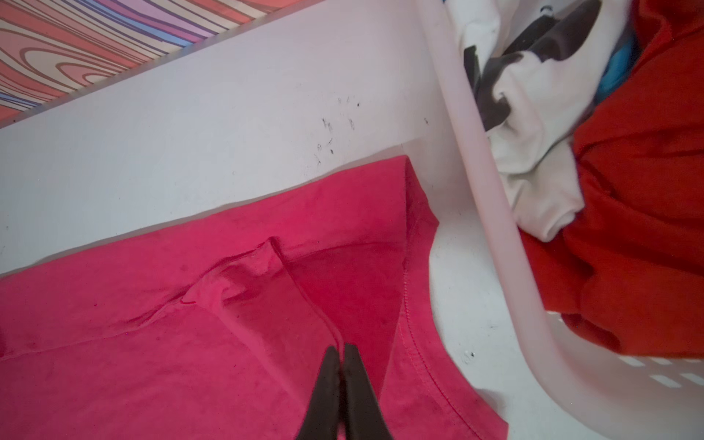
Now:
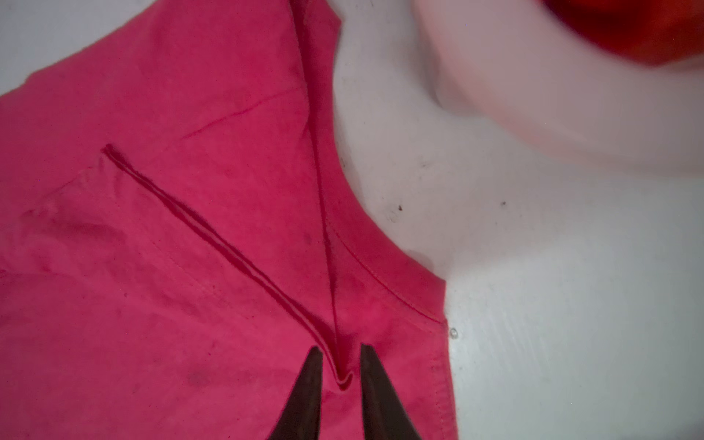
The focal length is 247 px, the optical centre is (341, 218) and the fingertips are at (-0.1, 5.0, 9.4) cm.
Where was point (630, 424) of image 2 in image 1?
out of view
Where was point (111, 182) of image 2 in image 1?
[267, 259]
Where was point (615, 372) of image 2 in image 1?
out of view
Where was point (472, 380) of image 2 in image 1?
out of view
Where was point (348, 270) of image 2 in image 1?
[429, 391]
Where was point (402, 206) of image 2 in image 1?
[473, 353]
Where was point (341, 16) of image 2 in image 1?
[438, 220]
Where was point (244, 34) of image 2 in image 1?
[373, 203]
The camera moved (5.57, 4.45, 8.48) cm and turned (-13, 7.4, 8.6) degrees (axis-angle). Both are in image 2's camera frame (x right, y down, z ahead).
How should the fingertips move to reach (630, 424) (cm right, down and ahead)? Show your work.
Same point in image 1: out of view, so can't triangulate
Depth by eye ≈ 13.1 cm
Right of the camera ≈ 15.4 cm
Down from the camera ≈ 10.2 cm
Offset = (right, down, depth) - fingertips = (15.4, 10.2, 13.1) - (-0.1, 5.0, 9.4) = (15.5, 5.2, 3.7) cm
Between the fingers? no
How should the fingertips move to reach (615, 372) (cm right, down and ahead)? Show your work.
Same point in image 1: out of view, so can't triangulate
Depth by eye ≈ 13.1 cm
Right of the camera ≈ 14.6 cm
Down from the camera ≈ 7.7 cm
Offset = (right, down, depth) - fingertips = (14.6, 7.7, 13.1) - (-0.1, 5.0, 9.4) = (14.7, 2.7, 3.7) cm
Between the fingers? no
